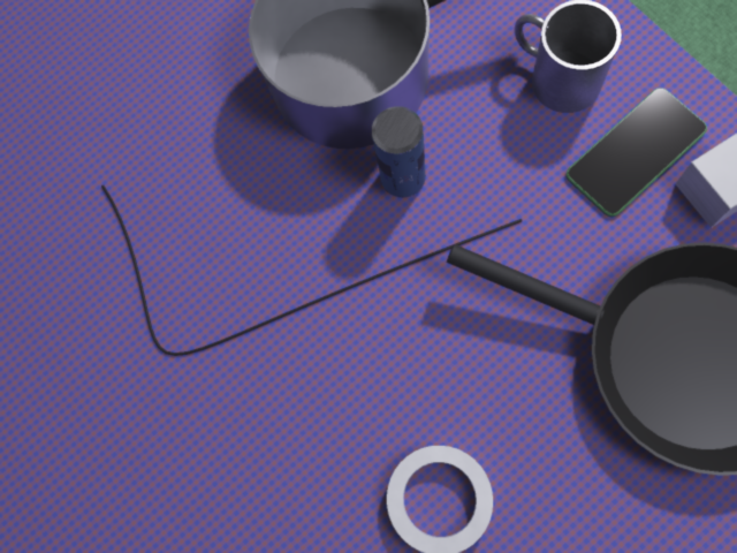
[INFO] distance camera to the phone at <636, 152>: 92 cm.
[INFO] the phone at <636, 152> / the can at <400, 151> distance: 30 cm.
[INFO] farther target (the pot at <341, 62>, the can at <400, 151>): The pot.
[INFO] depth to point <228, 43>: 102 cm.
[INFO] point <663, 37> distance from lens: 96 cm.
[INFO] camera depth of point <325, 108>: 86 cm.
